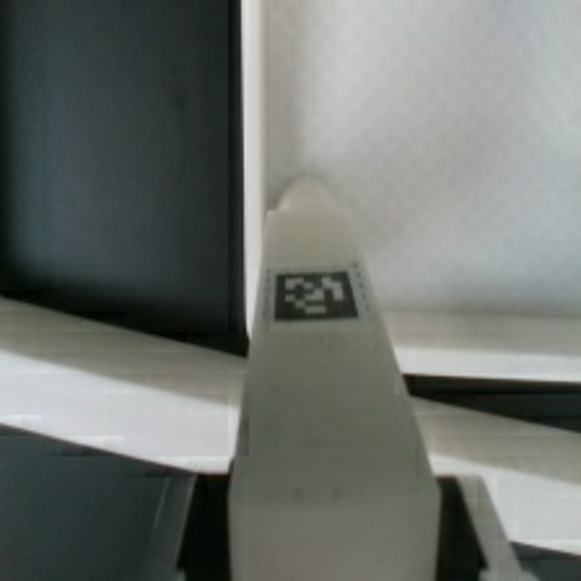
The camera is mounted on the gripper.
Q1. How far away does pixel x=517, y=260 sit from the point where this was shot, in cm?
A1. 19.2 cm

